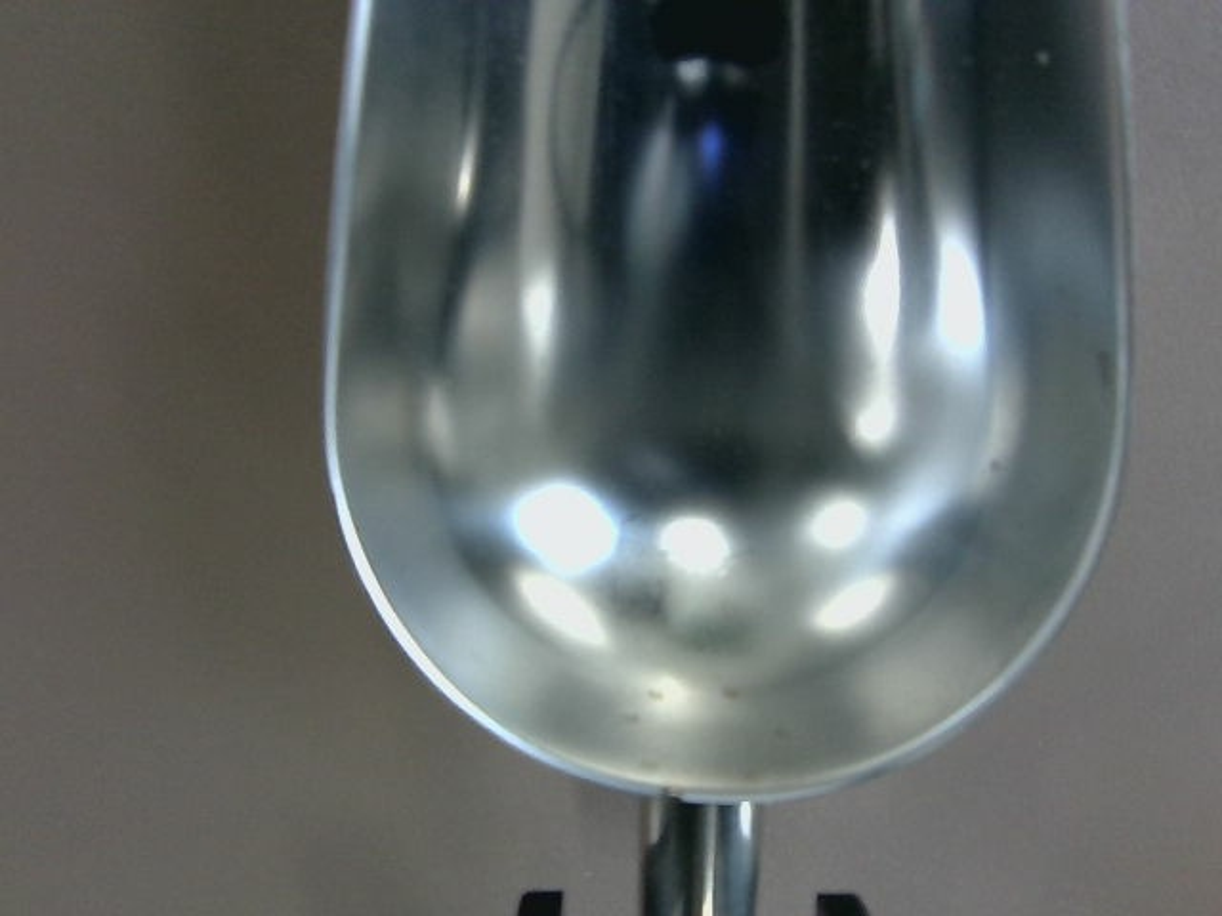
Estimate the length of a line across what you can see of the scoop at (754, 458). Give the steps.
Real span ≈ 12.1 cm
Endpoints: (329, 458), (1119, 458)
Apparent span = 1119 - 329 = 790 px
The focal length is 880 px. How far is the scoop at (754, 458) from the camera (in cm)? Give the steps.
Depth = focal length * real span / apparent span = 880 * 12.1 / 790 = 13.5 cm
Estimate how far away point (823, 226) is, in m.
0.14
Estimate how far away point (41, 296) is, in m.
0.15
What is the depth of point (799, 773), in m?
0.12
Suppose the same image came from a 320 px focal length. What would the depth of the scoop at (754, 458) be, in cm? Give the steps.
Depth = focal length * real span / apparent span = 320 * 12.1 / 790 = 4.9 cm
